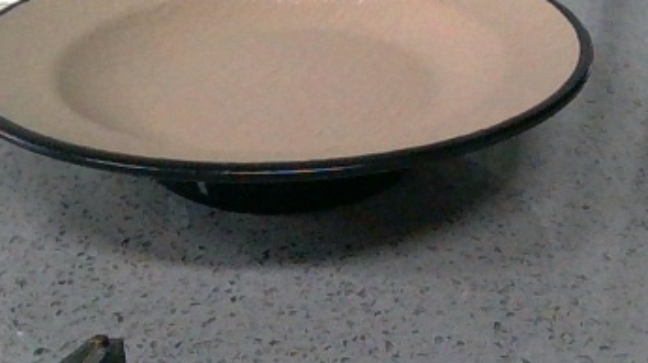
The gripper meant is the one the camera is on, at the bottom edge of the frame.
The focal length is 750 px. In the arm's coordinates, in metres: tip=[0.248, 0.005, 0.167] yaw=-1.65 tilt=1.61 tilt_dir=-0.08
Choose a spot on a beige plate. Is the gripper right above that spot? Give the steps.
Beige plate: pixel (266, 51)
Spot straight below the gripper: below the picture
Offset right in the picture ~ -0.048 m
Offset up in the picture ~ 0.248 m
Picture right, in the arm's axes = (cos(yaw), sin(yaw)) = (cos(-1.65), sin(-1.65)) = (-0.079, -0.997)
Picture up, in the arm's axes = (-sin(yaw), cos(yaw)) = (0.997, -0.079)
Move = offset right * picture right + offset up * picture up = -0.048 * (-0.079, -0.997) + 0.248 * (0.997, -0.079) = (0.251, 0.028) m
New position = tip + move = (0.248, 0.005) + (0.251, 0.028) = (0.499, 0.033) m
Distance to move = sqrt(0.251**2 + 0.028**2) = 0.253 m
Lined up (within 0.02 m)? 0.253 >= 0.02, so no
